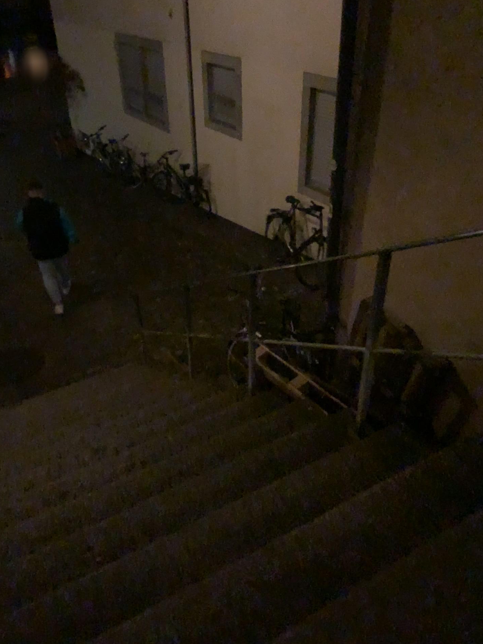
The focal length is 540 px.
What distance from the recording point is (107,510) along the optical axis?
7.73 feet

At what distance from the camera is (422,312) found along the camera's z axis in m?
3.79

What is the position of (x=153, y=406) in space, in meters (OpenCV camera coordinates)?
(-0.62, 0.59, 3.80)

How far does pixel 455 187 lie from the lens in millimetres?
3228

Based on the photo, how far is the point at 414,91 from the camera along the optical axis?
3.27m

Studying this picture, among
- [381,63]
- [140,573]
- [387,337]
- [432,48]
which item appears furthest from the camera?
[387,337]

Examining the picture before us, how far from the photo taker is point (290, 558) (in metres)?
1.55

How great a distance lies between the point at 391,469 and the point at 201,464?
89 centimetres

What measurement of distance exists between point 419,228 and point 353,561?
100.0 inches

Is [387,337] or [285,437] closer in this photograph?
[285,437]

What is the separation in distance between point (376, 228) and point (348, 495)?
2430 mm

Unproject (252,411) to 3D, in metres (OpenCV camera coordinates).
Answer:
(0.06, 0.51, 3.11)

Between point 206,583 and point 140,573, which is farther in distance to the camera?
point 140,573

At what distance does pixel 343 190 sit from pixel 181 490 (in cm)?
246

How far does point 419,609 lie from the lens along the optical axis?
129 centimetres

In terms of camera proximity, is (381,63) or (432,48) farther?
(381,63)

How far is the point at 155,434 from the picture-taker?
3136 mm

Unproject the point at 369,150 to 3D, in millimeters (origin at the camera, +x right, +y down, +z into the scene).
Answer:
(876, -1180, 3710)

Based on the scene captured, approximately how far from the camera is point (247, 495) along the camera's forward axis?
2.04 meters

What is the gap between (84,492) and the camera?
102 inches

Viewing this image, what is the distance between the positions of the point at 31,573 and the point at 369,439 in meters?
1.36

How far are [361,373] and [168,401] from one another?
1925 mm

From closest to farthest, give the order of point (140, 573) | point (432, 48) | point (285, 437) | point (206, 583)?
point (206, 583) < point (140, 573) < point (285, 437) < point (432, 48)
